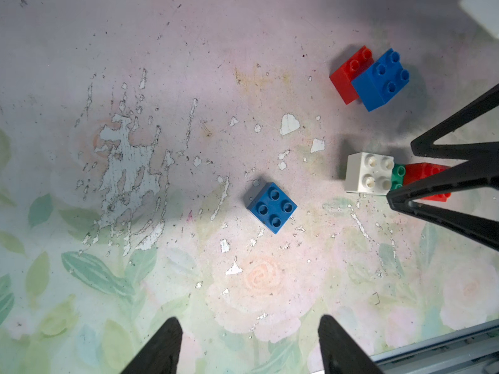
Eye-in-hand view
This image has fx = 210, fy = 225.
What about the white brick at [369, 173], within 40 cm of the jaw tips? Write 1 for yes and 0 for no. 1
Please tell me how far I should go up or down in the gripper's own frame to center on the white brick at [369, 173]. up by 2.3 cm
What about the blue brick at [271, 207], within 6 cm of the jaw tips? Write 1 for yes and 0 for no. 0
